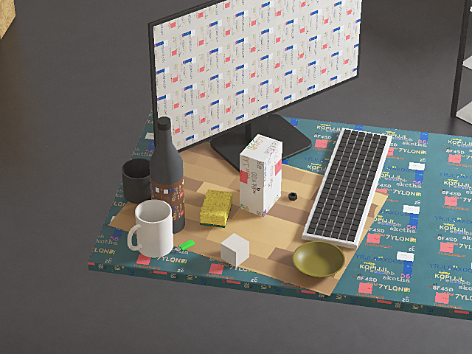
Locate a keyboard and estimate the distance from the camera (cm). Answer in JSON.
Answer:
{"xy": [347, 189], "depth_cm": 300.7}

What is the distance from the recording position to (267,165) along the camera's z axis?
9.428 feet

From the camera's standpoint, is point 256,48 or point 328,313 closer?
point 256,48

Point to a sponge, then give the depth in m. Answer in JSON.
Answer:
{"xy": [216, 209], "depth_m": 2.923}

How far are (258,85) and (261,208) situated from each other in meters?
0.314

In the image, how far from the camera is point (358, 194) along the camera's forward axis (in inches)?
117.80

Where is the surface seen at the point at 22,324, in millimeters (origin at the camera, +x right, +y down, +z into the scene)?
(-624, 432, 3654)

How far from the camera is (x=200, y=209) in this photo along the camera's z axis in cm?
297.7

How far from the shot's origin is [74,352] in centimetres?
356.9

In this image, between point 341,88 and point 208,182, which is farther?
point 341,88

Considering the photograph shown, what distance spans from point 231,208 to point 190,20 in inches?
18.52

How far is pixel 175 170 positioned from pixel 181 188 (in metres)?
0.066

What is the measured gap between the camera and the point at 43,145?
432.6cm

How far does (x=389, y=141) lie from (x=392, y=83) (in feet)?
4.883

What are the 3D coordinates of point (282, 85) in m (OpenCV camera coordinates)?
(0.114, -0.227, 3.093)

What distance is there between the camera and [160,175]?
110.11 inches

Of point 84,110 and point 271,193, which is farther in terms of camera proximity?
point 84,110

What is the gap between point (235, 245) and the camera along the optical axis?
2.808m

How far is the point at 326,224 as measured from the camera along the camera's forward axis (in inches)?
114.61
